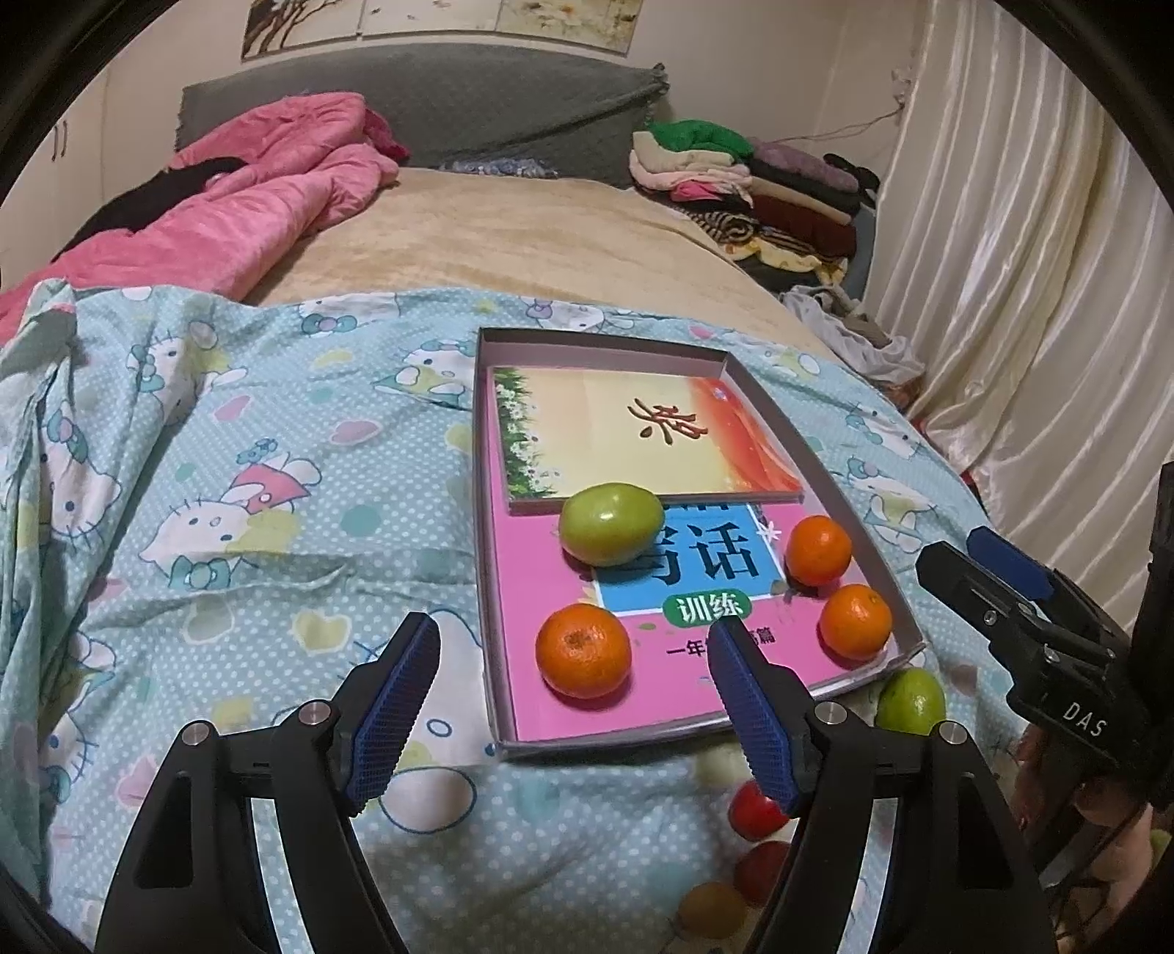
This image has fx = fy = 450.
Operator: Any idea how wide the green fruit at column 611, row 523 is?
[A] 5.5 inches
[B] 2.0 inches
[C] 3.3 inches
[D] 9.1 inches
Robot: B
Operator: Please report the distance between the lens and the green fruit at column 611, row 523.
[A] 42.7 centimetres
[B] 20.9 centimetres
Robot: B
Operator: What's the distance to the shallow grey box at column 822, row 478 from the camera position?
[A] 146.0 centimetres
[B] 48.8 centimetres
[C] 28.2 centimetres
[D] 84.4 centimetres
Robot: C
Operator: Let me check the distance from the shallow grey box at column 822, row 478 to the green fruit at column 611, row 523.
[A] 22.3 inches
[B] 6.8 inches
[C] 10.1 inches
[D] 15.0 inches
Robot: B
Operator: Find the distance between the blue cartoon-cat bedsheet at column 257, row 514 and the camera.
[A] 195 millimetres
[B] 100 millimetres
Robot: A
